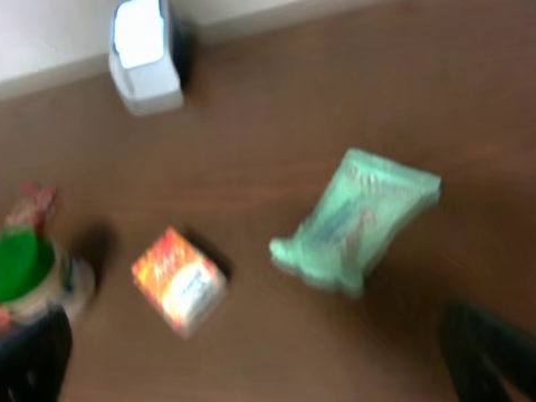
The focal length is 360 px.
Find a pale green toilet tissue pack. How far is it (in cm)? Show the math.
Location: (380, 191)
Edges: (324, 193), (387, 245)
Size in pixels = √((387 − 324)² + (245 − 193)²) = 82 px
Actual size ≈ 7.1 cm
Distance = focal length × actual size / size in pixels = 360 × 7.1 / 82 = 31.2 cm
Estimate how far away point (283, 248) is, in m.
0.302
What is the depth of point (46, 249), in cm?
30.2
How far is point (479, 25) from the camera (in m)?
0.383
